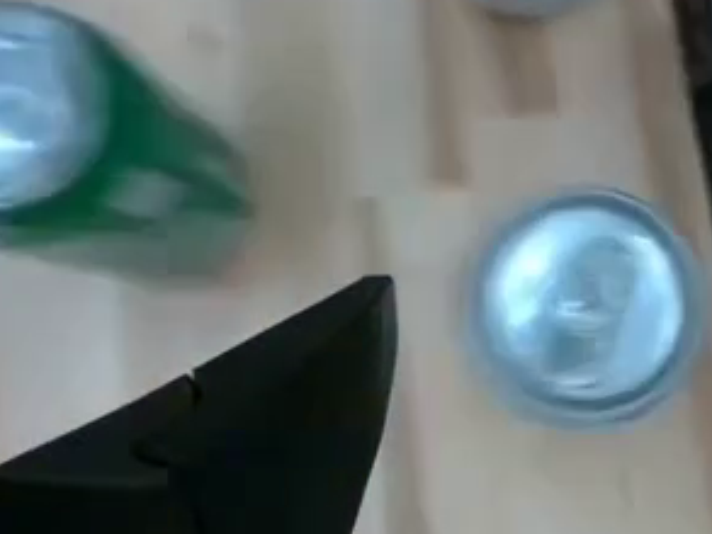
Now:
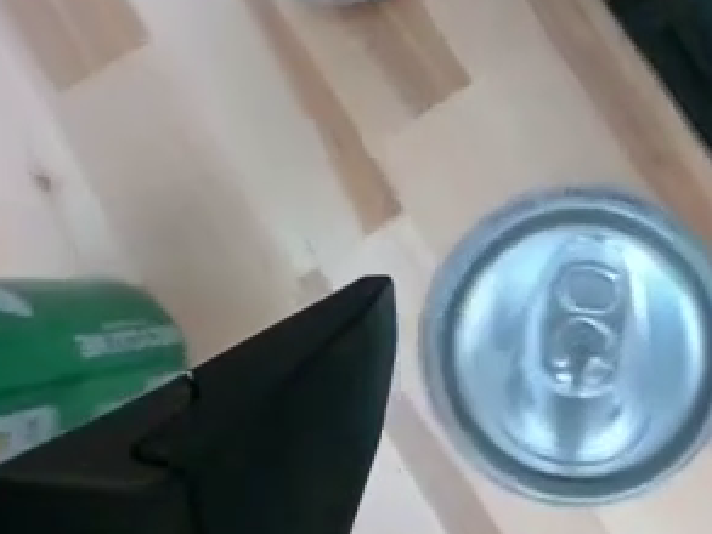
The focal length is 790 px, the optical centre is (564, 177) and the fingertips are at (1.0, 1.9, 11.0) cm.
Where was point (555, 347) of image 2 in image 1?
[569, 293]
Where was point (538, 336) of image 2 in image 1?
[560, 281]
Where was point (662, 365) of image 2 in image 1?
[637, 339]
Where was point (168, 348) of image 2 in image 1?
[243, 208]
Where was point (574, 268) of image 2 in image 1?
[605, 246]
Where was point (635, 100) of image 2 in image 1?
[678, 184]
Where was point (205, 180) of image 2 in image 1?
[324, 94]
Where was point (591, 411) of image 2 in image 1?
[575, 349]
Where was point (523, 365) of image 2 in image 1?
[542, 298]
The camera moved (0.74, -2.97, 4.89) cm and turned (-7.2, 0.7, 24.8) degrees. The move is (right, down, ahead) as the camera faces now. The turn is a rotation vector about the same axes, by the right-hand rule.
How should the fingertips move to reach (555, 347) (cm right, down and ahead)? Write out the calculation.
Match in image 1: (569, 293)
Lens distortion: small
Corrected for the turn = (569, 293) rotated by (7.2, -0.7, -24.8) degrees = (586, 185)
Disparity in y = 185 - 347 = -162 px
Pixels from centre = 185 - 177 = 8 px
Depth = (focal length * move down - pixels from centre * move ahead) / disparity = (790 * (-2.97) - 8 * 4.89) / (-162) = (-2346.3 - 39.12) / (-162) = -2385.42 / (-162) = 14.7 cm
Right of the camera = (x - centre x) * depth / focal length = (555 - 564) * 14.7 / 790 = -0.2 cm
Down from the camera = (y - centre y) * depth / focal length = (347 - 177) * 14.7 / 790 = 3.2 cm
Offset = (right, down, depth) - fingertips = (-0.2, 3.2, 14.7) - (1.0, 1.9, 11.0) = (-1.2, 1.3, 3.7) cm
Between the fingers? no
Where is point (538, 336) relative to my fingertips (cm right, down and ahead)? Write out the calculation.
Match in image 1: (560, 281)
Lens distortion: small
Corrected for the turn = (560, 281) rotated by (7.2, -0.7, -24.8) degrees = (573, 178)
Disparity in y = 178 - 336 = -158 px
Pixels from centre = 178 - 177 = 1 px
Depth = (focal length * move down - pixels from centre * move ahead) / disparity = (790 * (-2.97) - 1 * 4.89) / (-158) = (-2346.3 - 4.89) / (-158) = -2351.19 / (-158) = 14.9 cm
Right of the camera = (x - centre x) * depth / focal length = (538 - 564) * 14.9 / 790 = -0.5 cm
Down from the camera = (y - centre y) * depth / focal length = (336 - 177) * 14.9 / 790 = 3.0 cm
Offset = (right, down, depth) - fingertips = (-0.5, 3.0, 14.9) - (1.0, 1.9, 11.0) = (-1.5, 1.1, 3.9) cm
Between the fingers? no
